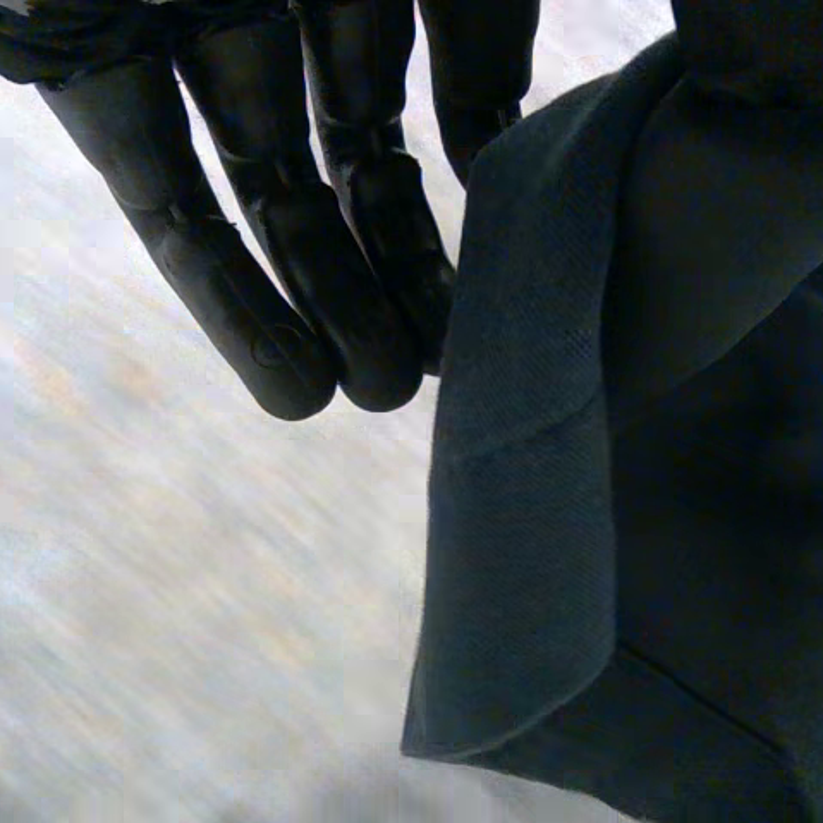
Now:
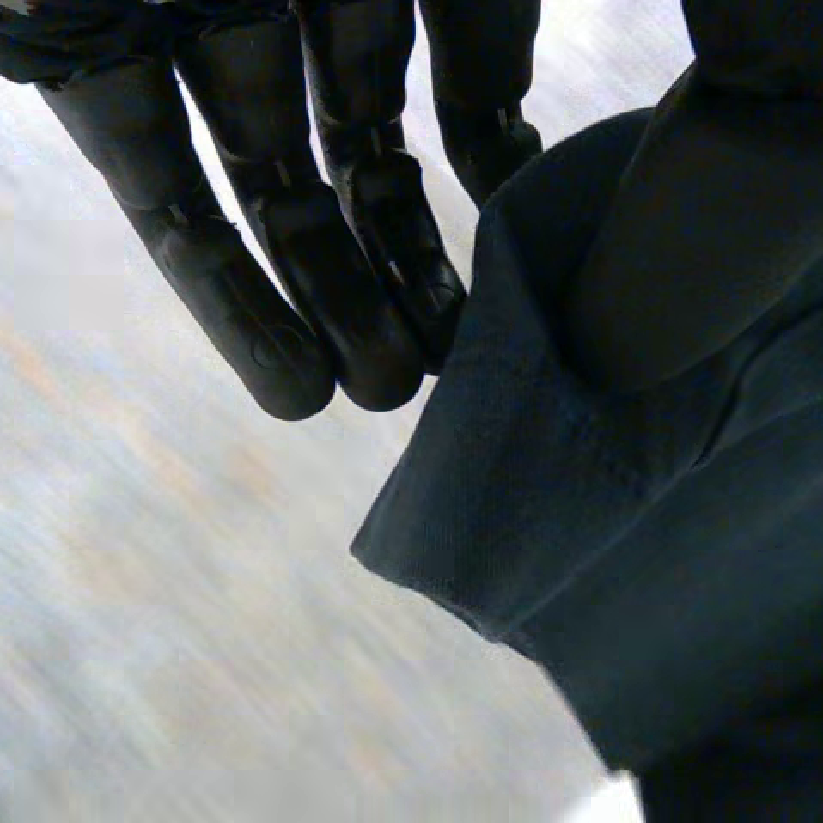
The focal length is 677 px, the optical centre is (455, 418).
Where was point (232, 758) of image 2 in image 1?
[144, 649]
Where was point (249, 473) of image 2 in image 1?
[134, 379]
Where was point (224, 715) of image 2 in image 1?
[131, 611]
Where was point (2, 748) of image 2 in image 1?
out of view
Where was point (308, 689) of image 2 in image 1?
[212, 580]
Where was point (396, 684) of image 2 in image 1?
[296, 569]
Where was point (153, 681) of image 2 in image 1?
[57, 585]
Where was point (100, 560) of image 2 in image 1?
out of view
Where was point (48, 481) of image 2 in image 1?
out of view
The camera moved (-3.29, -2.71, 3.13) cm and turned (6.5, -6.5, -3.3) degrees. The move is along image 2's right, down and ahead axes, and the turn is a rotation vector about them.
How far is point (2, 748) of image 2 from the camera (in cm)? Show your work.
Match in image 1: out of view, so can't triangulate
Depth by eye ~ 52.6 cm
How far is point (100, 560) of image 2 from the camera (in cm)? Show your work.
Match in image 1: out of view, so can't triangulate
Depth by eye ~ 55.3 cm
